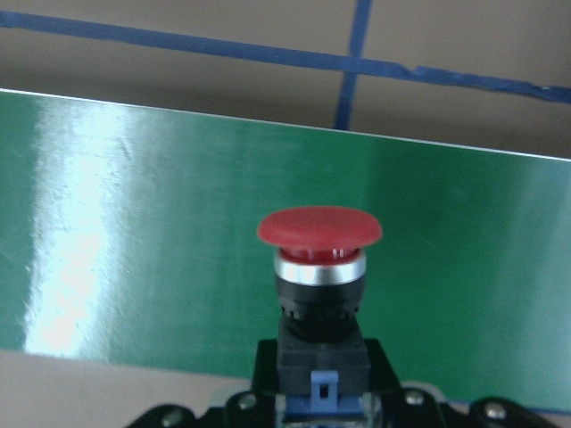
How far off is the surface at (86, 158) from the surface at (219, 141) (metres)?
I'd say 0.072 m.

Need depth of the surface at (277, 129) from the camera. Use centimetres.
About 21.3 cm from the camera.

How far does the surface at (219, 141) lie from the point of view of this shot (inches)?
8.4 in from the camera.

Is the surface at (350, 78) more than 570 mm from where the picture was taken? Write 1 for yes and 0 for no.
0

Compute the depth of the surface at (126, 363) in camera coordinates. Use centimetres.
Roughly 23.8 cm from the viewpoint.

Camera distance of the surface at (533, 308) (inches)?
I'd estimate 9.1 in.

